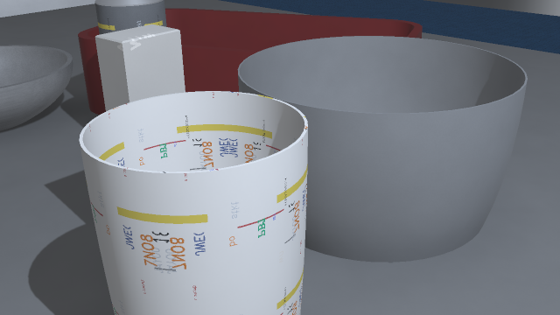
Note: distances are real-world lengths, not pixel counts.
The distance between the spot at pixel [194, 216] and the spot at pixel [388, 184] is 14.1 centimetres.
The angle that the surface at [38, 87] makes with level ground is 80 degrees.
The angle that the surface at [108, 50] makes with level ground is 90 degrees.
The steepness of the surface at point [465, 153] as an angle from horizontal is 87 degrees.
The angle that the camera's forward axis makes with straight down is 66 degrees.
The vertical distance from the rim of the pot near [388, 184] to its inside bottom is 9.6 centimetres.
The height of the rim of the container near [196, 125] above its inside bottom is 11.3 centimetres.
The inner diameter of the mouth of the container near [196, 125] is 9.2 centimetres.
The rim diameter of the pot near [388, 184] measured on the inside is 18.1 centimetres.
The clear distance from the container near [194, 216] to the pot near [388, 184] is 3.7 centimetres.
